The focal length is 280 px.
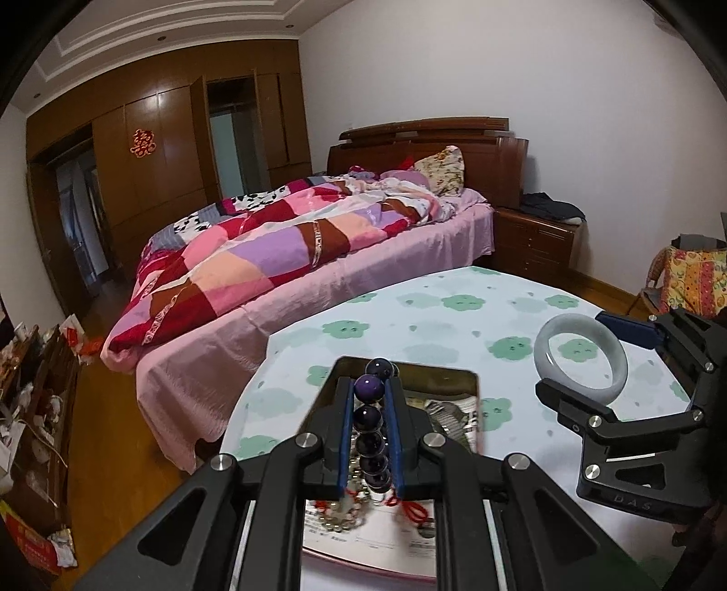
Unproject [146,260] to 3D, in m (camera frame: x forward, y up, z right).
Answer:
(1.214, 0.304, -1.255)

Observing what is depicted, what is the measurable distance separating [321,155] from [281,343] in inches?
135.69

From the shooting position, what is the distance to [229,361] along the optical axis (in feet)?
2.498

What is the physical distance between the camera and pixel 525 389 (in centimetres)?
28.4

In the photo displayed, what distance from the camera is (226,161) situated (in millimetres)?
3170

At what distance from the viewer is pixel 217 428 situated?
77.6 centimetres

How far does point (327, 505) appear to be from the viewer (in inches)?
7.06

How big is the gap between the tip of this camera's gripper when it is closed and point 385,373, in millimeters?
11

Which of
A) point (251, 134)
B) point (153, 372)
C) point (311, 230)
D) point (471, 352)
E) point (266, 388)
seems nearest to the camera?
point (266, 388)

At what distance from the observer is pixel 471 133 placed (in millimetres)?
1594

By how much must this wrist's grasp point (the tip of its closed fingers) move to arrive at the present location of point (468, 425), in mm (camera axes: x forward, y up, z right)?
(115, -75, 100)

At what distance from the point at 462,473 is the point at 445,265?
1344 mm

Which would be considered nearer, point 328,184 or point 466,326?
point 466,326

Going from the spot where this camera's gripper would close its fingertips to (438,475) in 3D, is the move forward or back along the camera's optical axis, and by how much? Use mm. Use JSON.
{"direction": "back", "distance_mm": 62}

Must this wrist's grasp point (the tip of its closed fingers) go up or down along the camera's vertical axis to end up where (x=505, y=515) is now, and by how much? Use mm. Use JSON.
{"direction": "down", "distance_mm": 18}

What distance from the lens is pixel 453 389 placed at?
0.933 feet

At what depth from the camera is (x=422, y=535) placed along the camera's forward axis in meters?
0.166

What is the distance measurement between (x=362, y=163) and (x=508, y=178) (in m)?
1.406

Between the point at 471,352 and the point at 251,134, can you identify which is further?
the point at 251,134

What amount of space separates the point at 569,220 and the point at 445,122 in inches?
45.02

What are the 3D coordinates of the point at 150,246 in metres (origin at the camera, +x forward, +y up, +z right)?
(1.411, 0.445, -1.440)

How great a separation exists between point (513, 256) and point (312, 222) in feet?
4.056

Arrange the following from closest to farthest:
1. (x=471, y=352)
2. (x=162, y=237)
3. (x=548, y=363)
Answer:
(x=548, y=363) < (x=471, y=352) < (x=162, y=237)

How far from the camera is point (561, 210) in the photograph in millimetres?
1334

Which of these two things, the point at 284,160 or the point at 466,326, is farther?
the point at 284,160

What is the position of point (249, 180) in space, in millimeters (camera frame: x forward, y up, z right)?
(3303, 1828, -1617)

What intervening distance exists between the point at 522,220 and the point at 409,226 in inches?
29.20
